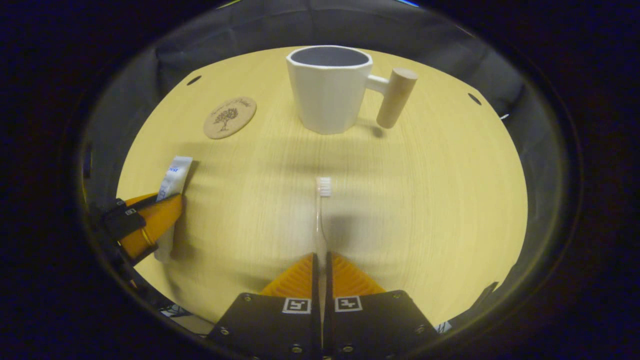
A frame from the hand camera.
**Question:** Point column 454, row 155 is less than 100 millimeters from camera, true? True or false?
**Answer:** False

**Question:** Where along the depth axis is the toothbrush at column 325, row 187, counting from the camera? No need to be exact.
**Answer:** 165 millimeters

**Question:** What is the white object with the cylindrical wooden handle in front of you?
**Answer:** It is a mug.

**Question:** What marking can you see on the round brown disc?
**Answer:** It has a dark picture of a tree with lettering curved above it.

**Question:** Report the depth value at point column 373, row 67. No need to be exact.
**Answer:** 244 millimeters

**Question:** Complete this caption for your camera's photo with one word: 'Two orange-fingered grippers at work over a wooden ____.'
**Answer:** Table

